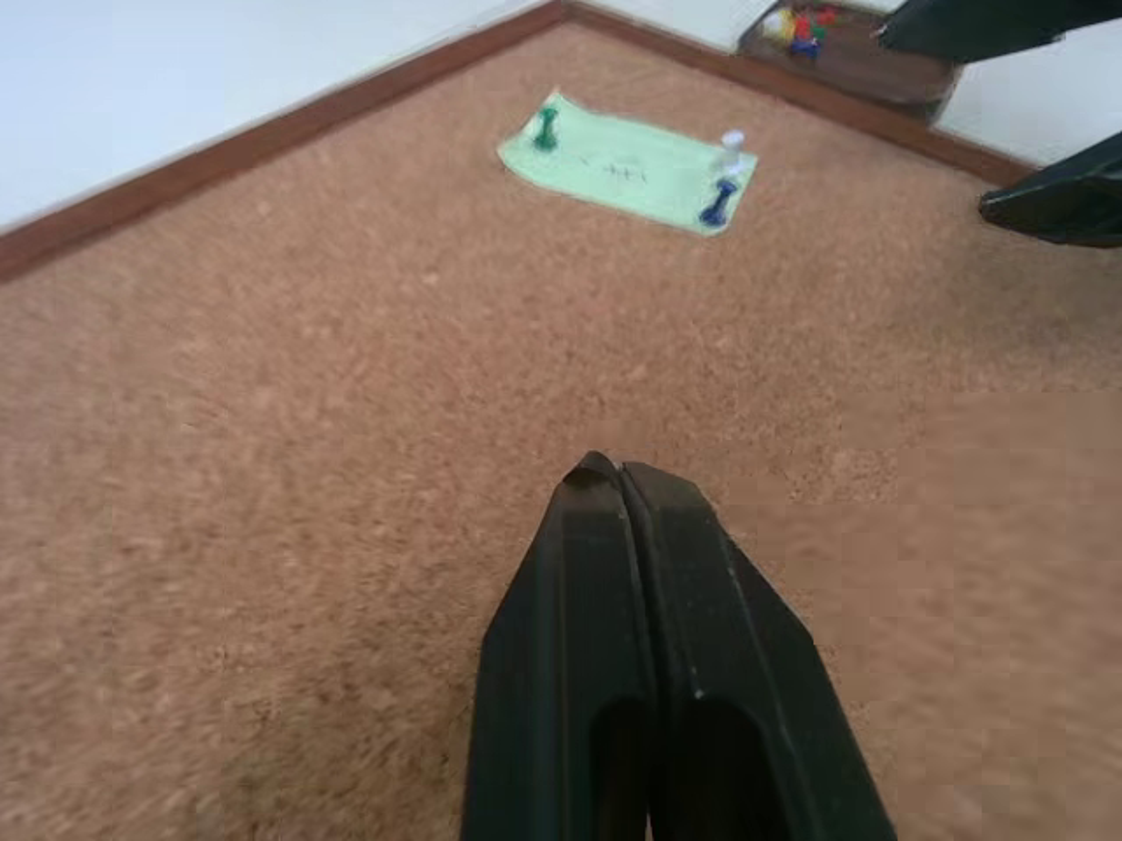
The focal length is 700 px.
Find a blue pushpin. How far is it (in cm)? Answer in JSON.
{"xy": [710, 218], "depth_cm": 20.7}
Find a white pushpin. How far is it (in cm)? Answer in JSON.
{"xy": [730, 162], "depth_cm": 22.9}
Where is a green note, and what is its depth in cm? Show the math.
Pixel: (624, 165)
Edges: (521, 131), (738, 200)
Size in pixels = sqrt((738 - 521)^2 + (200 - 131)^2) = 228 px
Real size: about 7.7 cm
Distance from the camera = focal length * real size / size in pixels = 700 * 7.7 / 228 = 23.6 cm
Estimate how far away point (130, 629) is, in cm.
12.0
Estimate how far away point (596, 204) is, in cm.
20.9
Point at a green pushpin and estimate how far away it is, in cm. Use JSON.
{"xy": [547, 141], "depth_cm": 22.9}
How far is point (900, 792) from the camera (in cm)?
11.0
